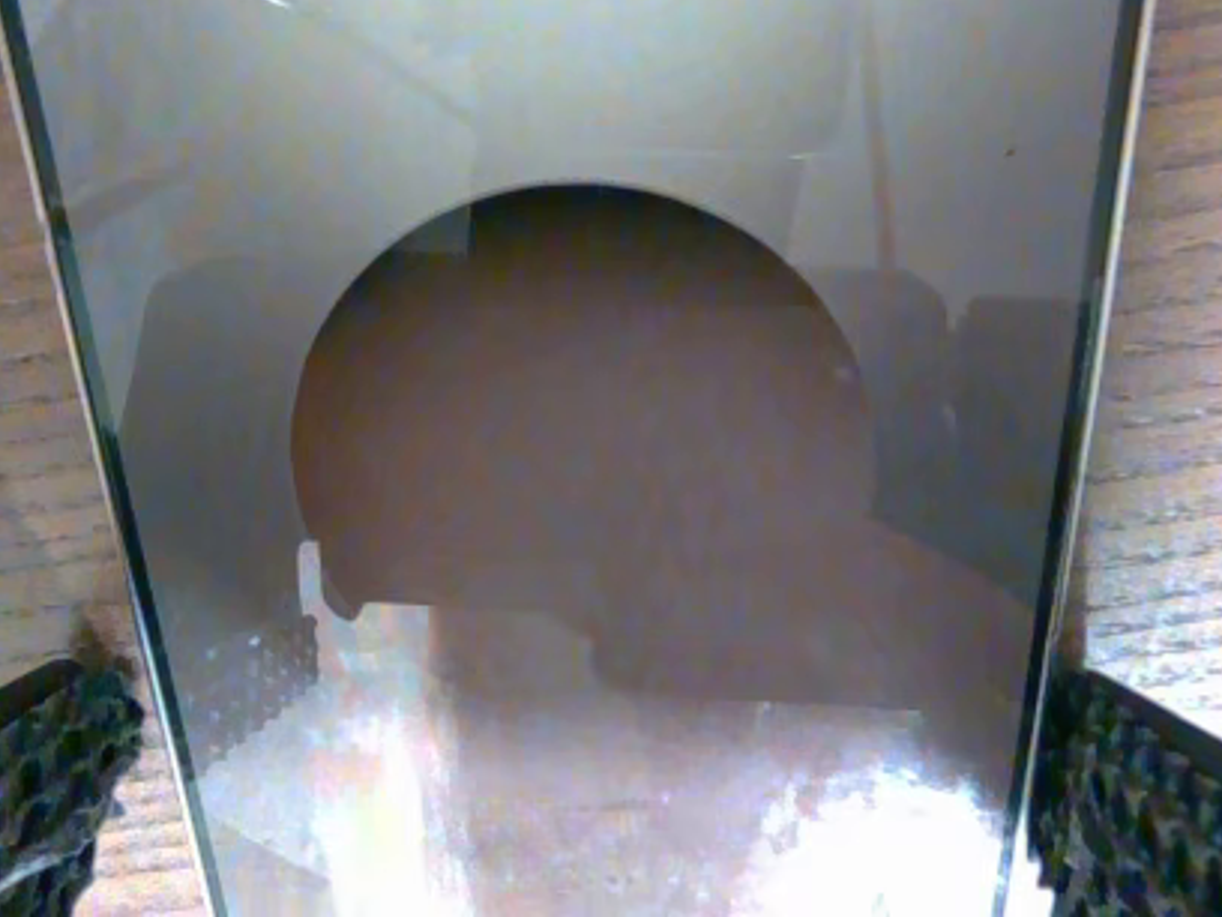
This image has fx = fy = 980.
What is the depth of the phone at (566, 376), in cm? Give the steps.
Physical size ≈ 7.7 cm
Edges: (79, 376), (1094, 376)
Size in the image = 1094 − 79 = 1015 px
Distance = focal length × physical size / size in the image = 980 × 7.7 / 1015 = 7.4 cm
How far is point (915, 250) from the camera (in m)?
0.070
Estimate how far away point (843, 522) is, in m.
0.078
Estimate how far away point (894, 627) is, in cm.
8.1
